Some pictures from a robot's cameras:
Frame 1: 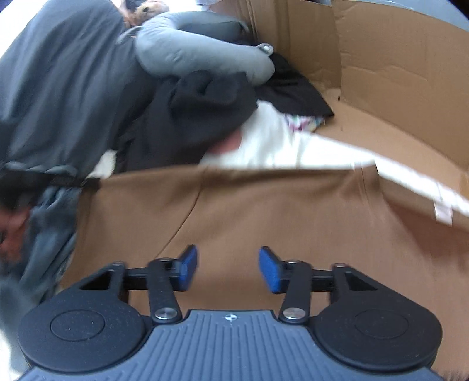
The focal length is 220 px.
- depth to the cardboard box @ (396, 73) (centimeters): 24
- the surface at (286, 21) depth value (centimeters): 33
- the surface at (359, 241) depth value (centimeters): 18
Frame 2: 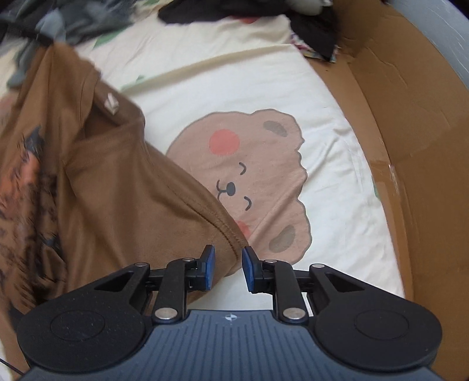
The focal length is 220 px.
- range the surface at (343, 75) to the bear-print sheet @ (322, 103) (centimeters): 19
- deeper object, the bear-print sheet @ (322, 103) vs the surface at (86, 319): bear-print sheet @ (322, 103)
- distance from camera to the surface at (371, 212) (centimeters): 26
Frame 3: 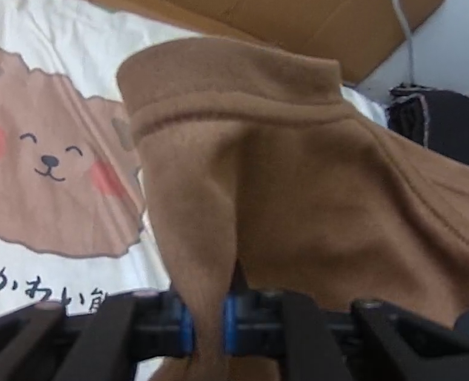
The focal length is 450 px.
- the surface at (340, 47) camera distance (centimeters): 61
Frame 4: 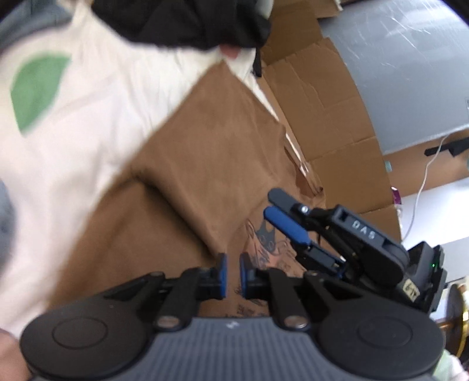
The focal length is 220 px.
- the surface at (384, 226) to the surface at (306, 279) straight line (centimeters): 61
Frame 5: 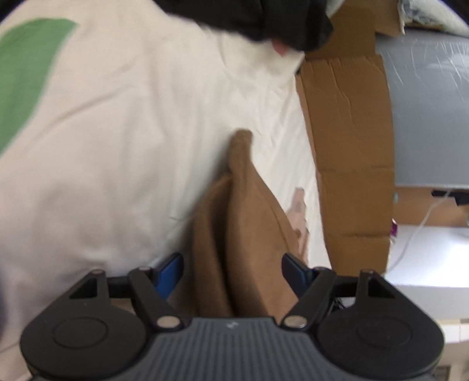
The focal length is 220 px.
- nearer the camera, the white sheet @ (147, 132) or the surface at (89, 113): surface at (89, 113)
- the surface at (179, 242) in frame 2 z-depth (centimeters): 15
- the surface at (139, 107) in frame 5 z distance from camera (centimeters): 11
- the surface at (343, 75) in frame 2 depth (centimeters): 39
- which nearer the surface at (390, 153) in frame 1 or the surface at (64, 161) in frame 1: surface at (390, 153) in frame 1
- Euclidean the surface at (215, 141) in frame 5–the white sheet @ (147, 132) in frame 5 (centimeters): 7
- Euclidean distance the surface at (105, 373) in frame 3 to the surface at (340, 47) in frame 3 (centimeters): 61
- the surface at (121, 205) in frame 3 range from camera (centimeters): 38
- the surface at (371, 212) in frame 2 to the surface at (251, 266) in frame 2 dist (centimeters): 24
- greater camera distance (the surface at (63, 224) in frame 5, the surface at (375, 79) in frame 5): surface at (375, 79) in frame 5
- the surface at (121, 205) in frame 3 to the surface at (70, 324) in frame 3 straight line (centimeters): 30
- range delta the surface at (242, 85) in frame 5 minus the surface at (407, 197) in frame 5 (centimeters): -48
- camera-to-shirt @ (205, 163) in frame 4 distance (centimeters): 19
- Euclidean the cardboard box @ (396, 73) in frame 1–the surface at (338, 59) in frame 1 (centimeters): 13
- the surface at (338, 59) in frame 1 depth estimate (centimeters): 33
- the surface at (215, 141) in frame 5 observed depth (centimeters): 17
